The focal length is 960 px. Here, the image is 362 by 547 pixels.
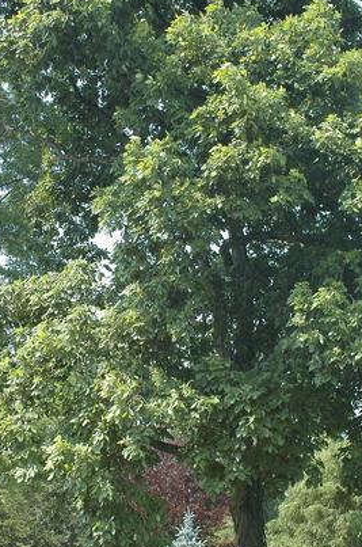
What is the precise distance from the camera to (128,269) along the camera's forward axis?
1639cm

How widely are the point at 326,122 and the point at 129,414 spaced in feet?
18.6

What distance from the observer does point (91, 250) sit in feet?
66.4

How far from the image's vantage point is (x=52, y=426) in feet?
52.6

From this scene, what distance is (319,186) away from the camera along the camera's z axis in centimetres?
1699

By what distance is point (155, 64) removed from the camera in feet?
55.8

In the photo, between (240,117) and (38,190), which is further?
(38,190)

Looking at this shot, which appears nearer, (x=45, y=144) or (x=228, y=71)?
(x=228, y=71)

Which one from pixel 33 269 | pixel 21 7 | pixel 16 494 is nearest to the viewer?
pixel 21 7

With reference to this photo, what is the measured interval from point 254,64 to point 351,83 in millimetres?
1694

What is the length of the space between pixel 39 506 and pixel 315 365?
107 ft

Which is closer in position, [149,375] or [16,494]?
[149,375]

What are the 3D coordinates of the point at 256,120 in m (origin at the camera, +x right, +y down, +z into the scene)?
(1.23, -2.47, 15.53)

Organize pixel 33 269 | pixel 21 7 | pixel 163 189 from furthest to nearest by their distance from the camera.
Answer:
pixel 33 269 > pixel 21 7 > pixel 163 189

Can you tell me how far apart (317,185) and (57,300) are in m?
5.02

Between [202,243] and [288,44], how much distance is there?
390cm

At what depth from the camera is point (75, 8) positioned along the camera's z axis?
1591 centimetres

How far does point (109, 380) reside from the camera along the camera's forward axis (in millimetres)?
15222

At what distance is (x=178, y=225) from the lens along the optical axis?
1542 cm

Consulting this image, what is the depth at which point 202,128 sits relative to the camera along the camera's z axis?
16.0m

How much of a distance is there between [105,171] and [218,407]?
633 centimetres

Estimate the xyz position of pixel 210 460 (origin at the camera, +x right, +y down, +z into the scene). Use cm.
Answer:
(50, 313, 1600)

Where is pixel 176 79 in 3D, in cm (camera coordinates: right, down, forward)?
(-7, -337, 1676)
